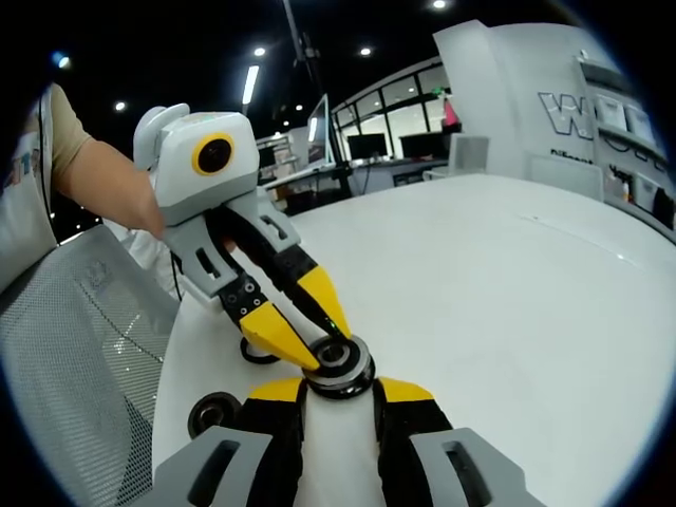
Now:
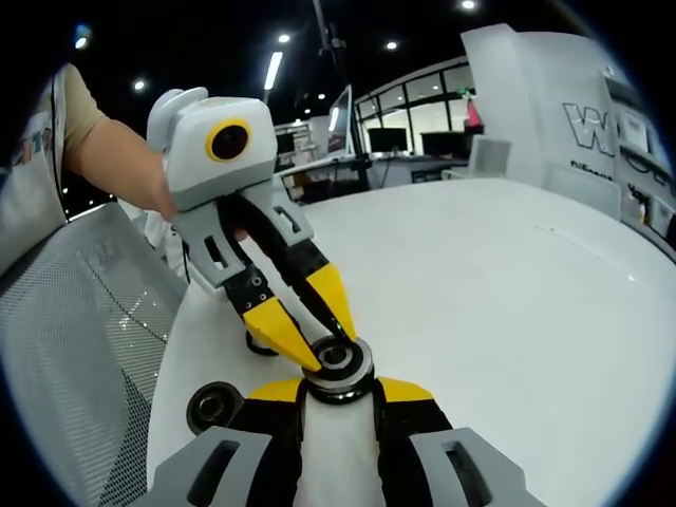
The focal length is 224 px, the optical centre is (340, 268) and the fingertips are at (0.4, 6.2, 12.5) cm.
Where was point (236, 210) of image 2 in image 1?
[223, 222]
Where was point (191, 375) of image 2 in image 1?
[190, 387]
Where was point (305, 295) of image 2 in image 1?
[297, 298]
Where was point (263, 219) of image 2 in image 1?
[250, 228]
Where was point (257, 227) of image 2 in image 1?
[245, 237]
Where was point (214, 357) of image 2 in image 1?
[212, 368]
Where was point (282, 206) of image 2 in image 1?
[268, 215]
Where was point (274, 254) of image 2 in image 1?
[263, 261]
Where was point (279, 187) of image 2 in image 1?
[264, 197]
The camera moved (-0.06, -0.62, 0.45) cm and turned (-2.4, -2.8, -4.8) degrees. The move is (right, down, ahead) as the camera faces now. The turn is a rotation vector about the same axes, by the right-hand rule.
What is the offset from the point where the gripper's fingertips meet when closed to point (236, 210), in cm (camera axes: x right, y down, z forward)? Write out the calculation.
Match in image 1: (223, 222)
Lens distortion: too large to triangulate
Depth by eye ≈ 13.6 cm
Right of the camera ≈ -7.1 cm
Down from the camera ≈ -3.9 cm
Offset = (right, down, depth) − fingertips = (-7.1, -3.9, 13.6) − (0.4, 6.2, 12.5) = (-7.5, -10.1, 1.1) cm
Between the fingers? no
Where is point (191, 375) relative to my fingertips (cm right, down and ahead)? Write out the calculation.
Match in image 1: (190, 387)
Lens distortion: too large to triangulate
Depth by eye ≈ 13.3 cm
Right of the camera ≈ -11.8 cm
Down from the camera ≈ 8.5 cm
Offset = (right, down, depth) − fingertips = (-11.8, 8.5, 13.3) − (0.4, 6.2, 12.5) = (-12.2, 2.3, 0.8) cm
Between the fingers? no
